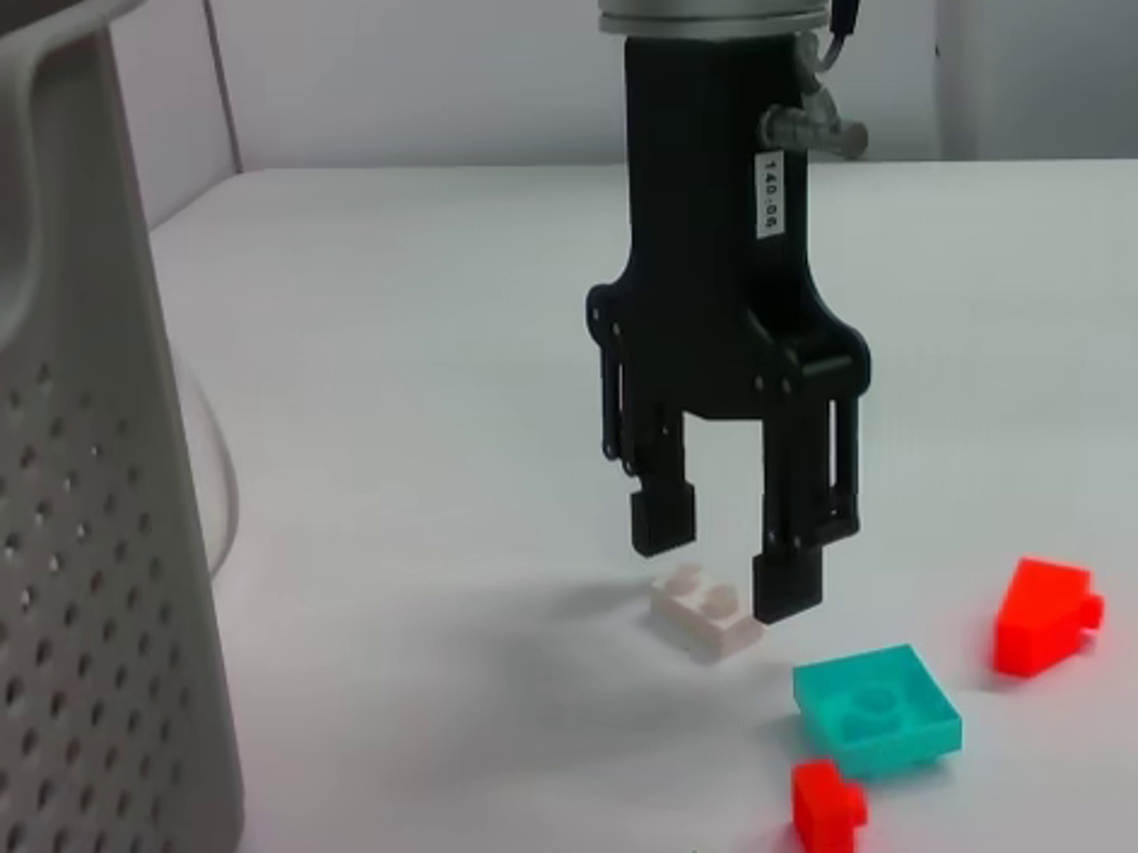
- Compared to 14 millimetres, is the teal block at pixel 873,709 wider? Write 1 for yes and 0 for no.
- 1
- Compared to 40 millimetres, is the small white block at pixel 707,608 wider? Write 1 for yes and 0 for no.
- 0
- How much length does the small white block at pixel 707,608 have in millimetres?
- ~32 millimetres
